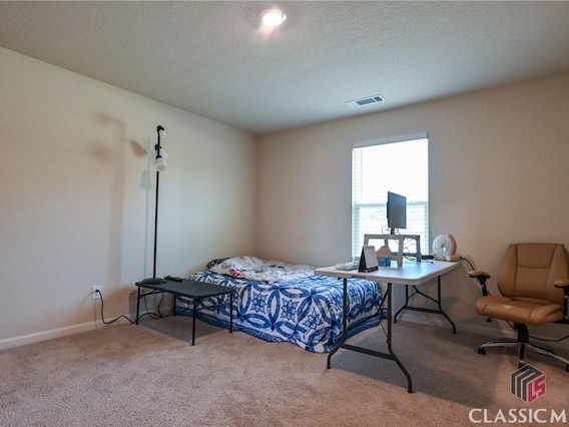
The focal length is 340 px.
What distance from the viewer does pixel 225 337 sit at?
10.5 ft

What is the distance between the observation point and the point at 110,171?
3.50 metres

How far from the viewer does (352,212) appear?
439 centimetres

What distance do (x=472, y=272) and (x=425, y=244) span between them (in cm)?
71

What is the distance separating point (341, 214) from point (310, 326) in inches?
74.7

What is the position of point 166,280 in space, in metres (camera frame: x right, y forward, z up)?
(-1.29, 3.69, -0.73)

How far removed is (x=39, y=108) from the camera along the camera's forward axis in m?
2.98

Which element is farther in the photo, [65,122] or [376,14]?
[65,122]

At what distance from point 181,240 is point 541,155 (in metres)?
3.88

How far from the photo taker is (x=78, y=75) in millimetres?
3241

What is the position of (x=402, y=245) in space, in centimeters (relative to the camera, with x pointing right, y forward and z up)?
(93, 275, -25)

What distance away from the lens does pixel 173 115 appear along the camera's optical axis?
13.5 ft

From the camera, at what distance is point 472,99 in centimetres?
365

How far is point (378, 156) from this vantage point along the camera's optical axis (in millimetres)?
4243

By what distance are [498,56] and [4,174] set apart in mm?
4229

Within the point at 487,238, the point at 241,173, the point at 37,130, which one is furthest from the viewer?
the point at 241,173

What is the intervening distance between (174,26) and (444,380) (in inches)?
124

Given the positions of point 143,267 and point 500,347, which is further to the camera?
point 143,267

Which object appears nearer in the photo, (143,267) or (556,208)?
(556,208)

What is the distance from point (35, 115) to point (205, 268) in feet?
8.16

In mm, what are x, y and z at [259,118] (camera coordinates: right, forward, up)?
(-332, 4554, 1262)

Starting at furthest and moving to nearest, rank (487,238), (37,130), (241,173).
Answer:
(241,173), (487,238), (37,130)

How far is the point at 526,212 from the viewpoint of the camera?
3.33 meters
